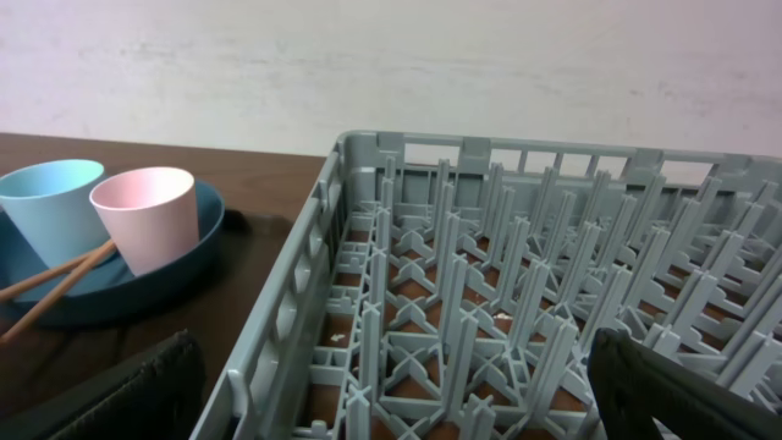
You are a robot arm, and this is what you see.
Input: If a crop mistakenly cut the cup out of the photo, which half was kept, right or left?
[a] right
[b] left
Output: a
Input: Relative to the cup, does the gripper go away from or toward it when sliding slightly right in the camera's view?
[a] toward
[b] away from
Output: b
